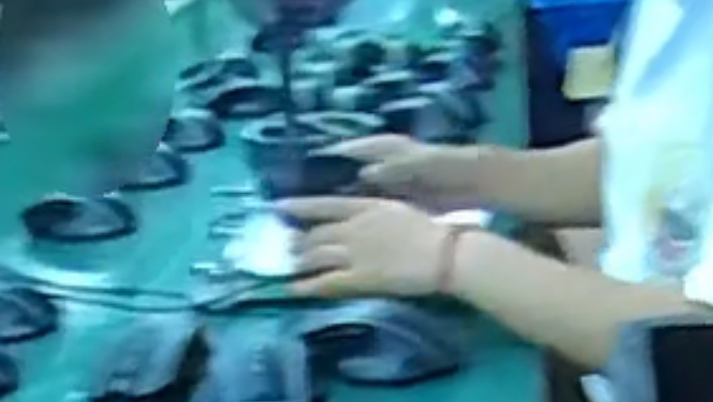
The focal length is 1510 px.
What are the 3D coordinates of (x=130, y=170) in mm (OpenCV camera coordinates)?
(-230, -31, 1528)

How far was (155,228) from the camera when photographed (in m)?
1.265

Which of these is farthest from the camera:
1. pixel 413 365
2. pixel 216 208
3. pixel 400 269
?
pixel 216 208

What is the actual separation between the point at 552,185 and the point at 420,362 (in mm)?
320

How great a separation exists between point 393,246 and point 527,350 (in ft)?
0.456

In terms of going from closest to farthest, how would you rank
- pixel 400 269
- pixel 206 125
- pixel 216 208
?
pixel 400 269
pixel 216 208
pixel 206 125

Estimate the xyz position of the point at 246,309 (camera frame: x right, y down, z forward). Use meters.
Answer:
(-0.079, 0.078, 1.071)

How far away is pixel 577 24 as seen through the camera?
2782 mm

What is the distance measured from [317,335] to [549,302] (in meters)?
0.149

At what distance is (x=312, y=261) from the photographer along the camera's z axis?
1066 mm

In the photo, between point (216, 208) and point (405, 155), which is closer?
point (405, 155)

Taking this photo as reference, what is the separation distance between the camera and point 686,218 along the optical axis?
95.4 centimetres

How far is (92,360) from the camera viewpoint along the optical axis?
0.948m

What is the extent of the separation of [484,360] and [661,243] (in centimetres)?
14.0

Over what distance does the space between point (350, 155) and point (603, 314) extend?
0.242 metres

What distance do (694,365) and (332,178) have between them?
37.8 centimetres

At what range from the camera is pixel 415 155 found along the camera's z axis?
113.2cm

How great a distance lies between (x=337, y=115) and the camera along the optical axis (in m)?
1.613

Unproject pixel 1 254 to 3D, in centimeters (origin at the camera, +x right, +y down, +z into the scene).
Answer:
(-31.2, 4.6, 131.1)

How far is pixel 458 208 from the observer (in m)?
1.121

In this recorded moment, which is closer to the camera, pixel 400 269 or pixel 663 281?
pixel 663 281

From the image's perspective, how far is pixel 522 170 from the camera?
1190mm

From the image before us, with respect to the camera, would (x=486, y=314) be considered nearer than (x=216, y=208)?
Yes
